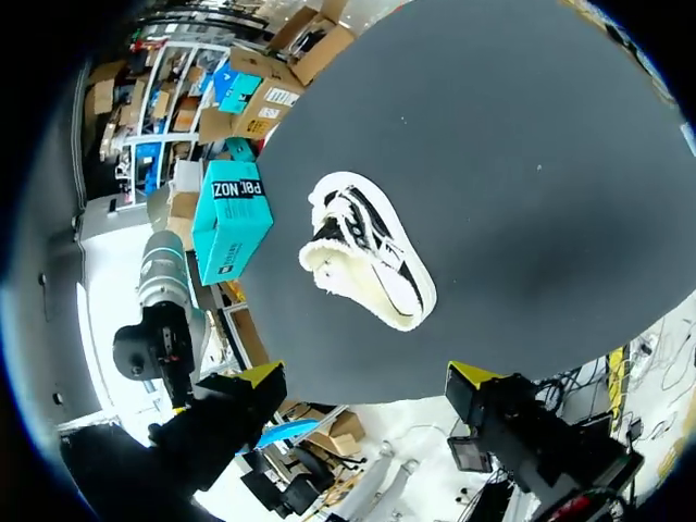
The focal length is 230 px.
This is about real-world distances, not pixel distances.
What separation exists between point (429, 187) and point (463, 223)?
6.7cm

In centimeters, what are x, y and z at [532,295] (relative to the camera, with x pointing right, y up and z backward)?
(20.3, -2.1, -21.9)

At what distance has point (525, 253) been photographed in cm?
21.8

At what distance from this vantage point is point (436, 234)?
0.942ft

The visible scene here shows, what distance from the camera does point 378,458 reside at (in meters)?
1.53

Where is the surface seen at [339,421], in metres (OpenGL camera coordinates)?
(-0.190, -1.193, -1.622)

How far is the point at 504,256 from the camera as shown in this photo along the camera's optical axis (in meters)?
0.23

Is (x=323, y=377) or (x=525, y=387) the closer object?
(x=525, y=387)

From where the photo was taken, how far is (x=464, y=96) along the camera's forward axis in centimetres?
21.2

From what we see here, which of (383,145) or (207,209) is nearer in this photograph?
(383,145)

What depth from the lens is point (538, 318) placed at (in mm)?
216

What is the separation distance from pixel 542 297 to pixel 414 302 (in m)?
0.16

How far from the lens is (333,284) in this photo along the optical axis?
30.1cm

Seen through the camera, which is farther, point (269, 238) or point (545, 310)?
point (269, 238)

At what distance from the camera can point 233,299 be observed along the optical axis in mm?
1592

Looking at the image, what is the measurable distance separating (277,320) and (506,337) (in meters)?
0.56

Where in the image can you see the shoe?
(363, 261)

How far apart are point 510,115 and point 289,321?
616 millimetres

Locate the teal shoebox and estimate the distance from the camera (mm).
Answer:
[233,216], 446 mm
